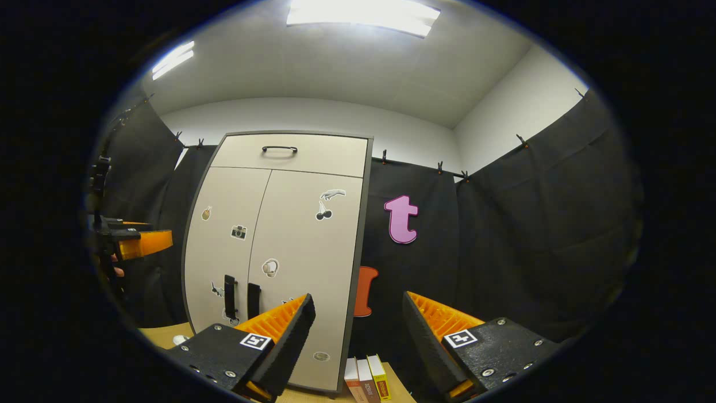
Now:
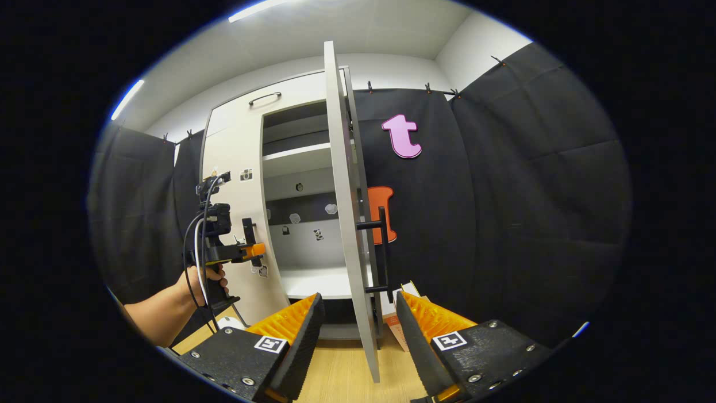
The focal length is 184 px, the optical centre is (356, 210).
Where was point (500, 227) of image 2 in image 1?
hidden
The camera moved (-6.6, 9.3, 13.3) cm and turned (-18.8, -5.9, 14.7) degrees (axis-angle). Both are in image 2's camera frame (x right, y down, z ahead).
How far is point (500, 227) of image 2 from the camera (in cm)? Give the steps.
Match in image 1: hidden, so can't triangulate
Depth ≈ 78.7 cm
